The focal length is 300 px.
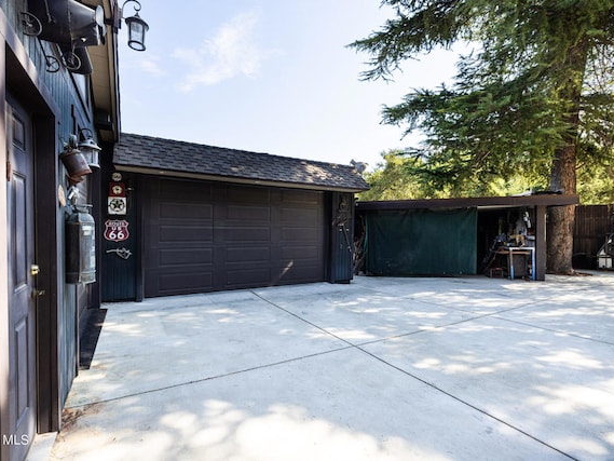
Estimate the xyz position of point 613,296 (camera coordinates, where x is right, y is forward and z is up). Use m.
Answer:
(5.79, 5.96, -1.25)

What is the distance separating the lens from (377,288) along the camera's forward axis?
6.55 m

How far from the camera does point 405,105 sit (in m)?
9.16

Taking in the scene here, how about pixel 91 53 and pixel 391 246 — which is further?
pixel 391 246

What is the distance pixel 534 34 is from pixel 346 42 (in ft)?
13.5

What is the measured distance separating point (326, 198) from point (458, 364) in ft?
15.8

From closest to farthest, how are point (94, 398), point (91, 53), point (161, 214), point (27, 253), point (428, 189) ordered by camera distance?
1. point (27, 253)
2. point (94, 398)
3. point (91, 53)
4. point (161, 214)
5. point (428, 189)

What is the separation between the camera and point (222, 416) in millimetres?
1958

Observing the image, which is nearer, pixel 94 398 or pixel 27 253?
pixel 27 253

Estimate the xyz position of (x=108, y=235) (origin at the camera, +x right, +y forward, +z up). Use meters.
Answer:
(-3.25, 4.86, -0.09)

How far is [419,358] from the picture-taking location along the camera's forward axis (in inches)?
115

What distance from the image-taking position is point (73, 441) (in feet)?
5.60

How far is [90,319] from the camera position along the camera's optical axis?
3978mm

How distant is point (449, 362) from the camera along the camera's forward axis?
2.86 m

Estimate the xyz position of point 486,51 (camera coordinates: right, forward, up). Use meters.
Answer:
(4.41, 7.67, 4.42)

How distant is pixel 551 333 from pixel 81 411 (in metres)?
4.78

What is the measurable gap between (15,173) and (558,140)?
32.4ft

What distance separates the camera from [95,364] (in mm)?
2673

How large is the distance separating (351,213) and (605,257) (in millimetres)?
8629

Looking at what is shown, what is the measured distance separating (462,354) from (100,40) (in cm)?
398

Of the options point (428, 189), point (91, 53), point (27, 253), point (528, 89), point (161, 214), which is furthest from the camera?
point (428, 189)

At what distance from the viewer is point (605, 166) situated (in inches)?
390

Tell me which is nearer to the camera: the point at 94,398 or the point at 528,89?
the point at 94,398
